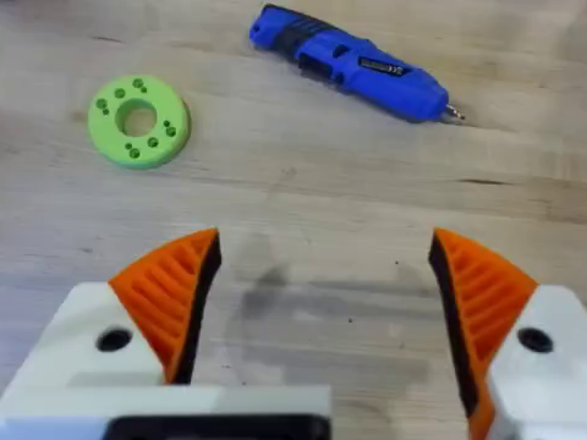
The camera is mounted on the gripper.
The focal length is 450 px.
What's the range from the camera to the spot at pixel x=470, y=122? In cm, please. approximately 47.2 cm
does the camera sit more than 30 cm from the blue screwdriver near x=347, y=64 yes
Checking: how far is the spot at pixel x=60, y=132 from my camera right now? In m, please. approximately 0.444 m
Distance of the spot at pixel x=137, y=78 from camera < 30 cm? no
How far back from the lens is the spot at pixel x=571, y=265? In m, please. approximately 0.453 m
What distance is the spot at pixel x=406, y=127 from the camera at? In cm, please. approximately 46.6 cm
